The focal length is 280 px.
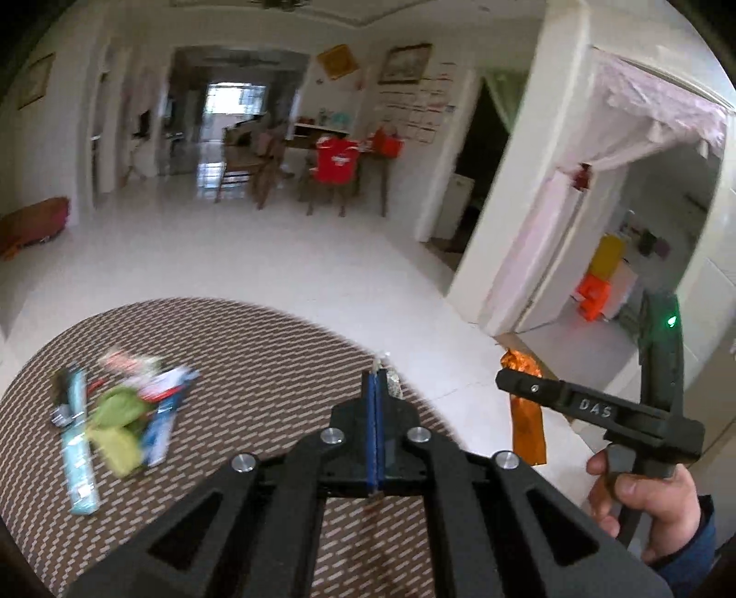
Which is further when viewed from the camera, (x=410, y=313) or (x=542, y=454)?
(x=410, y=313)

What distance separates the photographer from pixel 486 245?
1626 mm

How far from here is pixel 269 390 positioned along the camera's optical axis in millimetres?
246

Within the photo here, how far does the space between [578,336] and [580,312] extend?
0.687m

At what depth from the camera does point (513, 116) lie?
158.8cm

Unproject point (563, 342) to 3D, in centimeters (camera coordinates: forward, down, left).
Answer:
(199.2, 29.8, -164.1)

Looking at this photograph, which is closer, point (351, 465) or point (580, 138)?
point (351, 465)

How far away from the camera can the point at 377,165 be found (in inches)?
125.39

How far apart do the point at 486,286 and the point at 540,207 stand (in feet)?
1.983

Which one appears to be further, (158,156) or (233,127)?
(233,127)

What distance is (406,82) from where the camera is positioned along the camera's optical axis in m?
2.542

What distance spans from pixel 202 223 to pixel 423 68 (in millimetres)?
2792

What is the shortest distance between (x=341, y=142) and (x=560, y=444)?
2848 millimetres

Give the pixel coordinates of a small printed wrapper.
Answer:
(392, 383)

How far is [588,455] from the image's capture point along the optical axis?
106.6 centimetres

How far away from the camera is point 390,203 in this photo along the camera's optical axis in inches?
121.84

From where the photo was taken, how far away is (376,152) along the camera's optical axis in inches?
110.83

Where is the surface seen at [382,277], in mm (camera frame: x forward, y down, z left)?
(2001, -211, -84)
